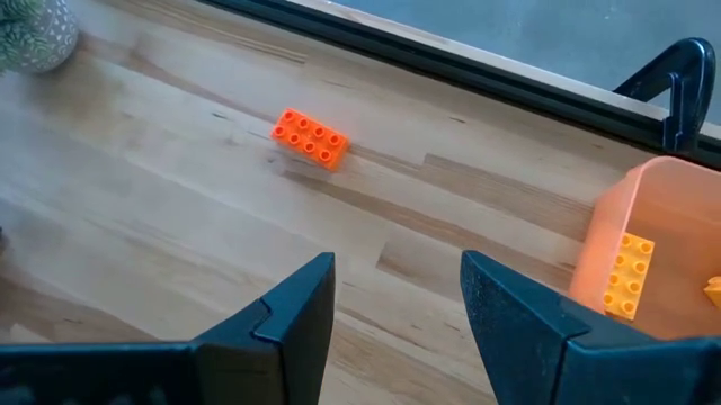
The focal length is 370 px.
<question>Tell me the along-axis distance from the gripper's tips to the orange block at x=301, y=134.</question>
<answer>231mm.</answer>
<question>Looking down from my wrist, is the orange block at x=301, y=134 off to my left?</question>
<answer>Yes.</answer>
